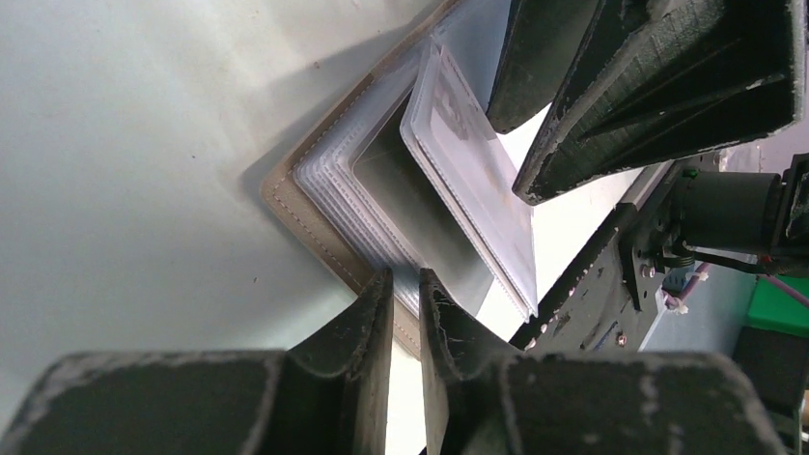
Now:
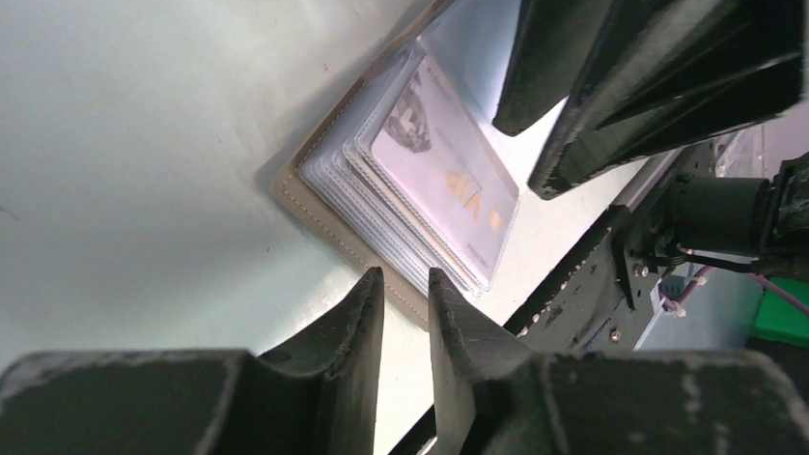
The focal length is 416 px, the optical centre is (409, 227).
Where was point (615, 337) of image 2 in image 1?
[622, 341]
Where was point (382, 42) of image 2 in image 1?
[381, 35]
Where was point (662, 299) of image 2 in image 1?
[665, 297]
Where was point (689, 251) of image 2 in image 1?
[694, 248]
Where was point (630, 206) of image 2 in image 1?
[637, 204]
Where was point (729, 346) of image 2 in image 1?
[724, 338]
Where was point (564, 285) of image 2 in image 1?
[572, 291]
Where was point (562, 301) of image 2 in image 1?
[570, 308]
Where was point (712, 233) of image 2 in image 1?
[721, 231]
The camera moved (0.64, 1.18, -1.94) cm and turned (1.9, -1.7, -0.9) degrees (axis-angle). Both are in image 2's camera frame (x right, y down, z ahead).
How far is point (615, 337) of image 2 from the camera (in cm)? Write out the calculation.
Match in image 1: (622, 341)
Lens distortion: small
Corrected for the turn = (622, 341) rotated by (-1.9, 1.7, 0.9) degrees = (638, 361)
Disparity in y = 361 − 337 = 24 px
Pixels from centre = 361 − 227 = 134 px
Depth = (focal length × move down − pixels from centre × move ahead) / disparity = (416 × 1.18 − 134 × (-1.94)) / 24 = (490.88 − (-259.96)) / 24 = 750.84 / 24 = 31.3 cm
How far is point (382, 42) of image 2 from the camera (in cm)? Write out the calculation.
Match in image 1: (381, 35)
Lens distortion: small
Corrected for the turn = (381, 35) rotated by (-1.9, 1.7, 0.9) degrees = (397, 51)
Disparity in x = 397 − 382 = 15 px
Pixels from centre = 397 − 409 = -12 px
Depth = (focal length × move right − pixels from centre × move ahead) / disparity = (416 × 0.64 − (-12) × (-1.94)) / 15 = (266.24 − 23.28) / 15 = 242.96 / 15 = 16.2 cm
